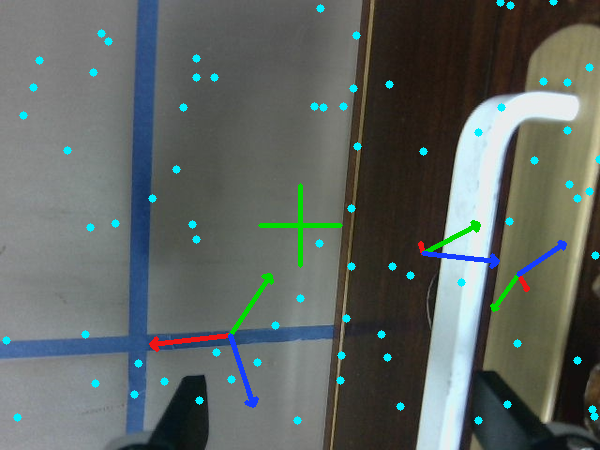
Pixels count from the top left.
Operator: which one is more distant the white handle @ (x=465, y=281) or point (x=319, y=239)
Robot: point (x=319, y=239)
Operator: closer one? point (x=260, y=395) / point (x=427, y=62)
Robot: point (x=427, y=62)
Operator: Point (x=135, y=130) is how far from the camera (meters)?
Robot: 0.232
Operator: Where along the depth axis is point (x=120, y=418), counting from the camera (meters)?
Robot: 0.259
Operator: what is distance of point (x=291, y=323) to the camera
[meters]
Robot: 0.285
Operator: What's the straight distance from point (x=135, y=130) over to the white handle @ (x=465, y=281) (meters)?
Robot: 0.185
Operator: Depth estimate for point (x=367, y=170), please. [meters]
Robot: 0.256
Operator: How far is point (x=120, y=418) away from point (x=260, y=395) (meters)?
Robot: 0.086
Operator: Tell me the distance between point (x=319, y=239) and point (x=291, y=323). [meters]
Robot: 0.059
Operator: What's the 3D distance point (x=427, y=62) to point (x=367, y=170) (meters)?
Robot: 0.072
